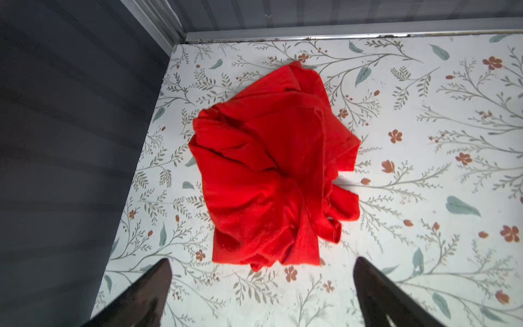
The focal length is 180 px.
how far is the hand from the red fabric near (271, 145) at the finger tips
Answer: 5 inches.
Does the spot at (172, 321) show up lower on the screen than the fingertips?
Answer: Yes.
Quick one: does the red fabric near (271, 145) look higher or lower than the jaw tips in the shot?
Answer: Higher.
